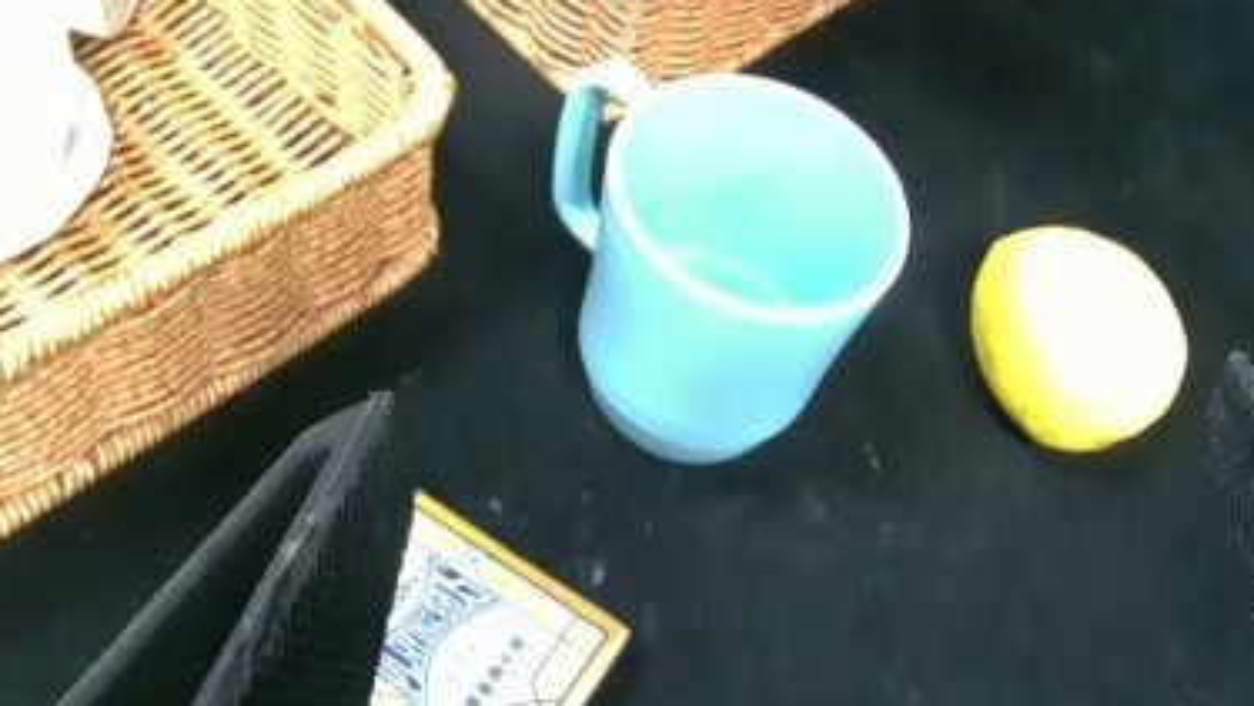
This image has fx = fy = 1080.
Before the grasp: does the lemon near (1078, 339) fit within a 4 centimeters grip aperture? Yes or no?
No

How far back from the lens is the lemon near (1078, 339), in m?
I'd say 0.345 meters.

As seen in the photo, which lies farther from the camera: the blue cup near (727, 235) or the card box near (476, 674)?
Probably the blue cup.

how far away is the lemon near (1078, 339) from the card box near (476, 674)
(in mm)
roughly 211 millimeters

